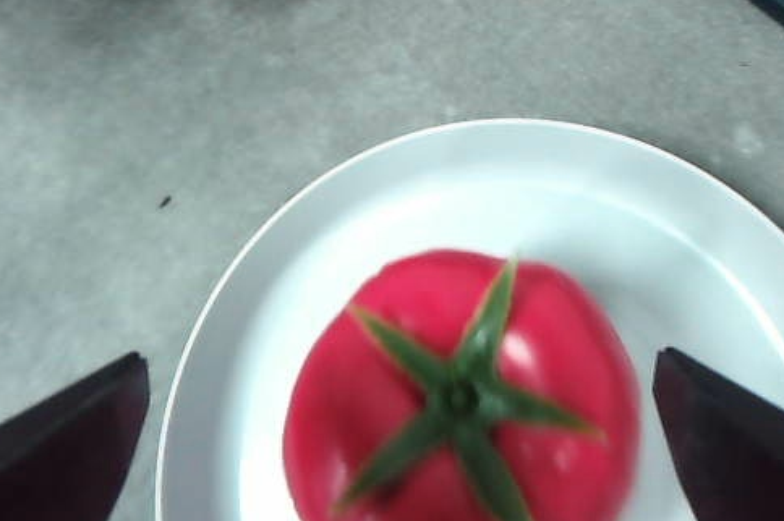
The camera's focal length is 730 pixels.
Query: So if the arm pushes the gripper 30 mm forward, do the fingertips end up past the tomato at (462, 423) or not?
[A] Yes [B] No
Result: [A] Yes
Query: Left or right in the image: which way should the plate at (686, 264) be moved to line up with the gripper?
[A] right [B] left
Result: [B] left
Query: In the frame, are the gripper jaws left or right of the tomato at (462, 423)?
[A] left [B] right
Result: [A] left
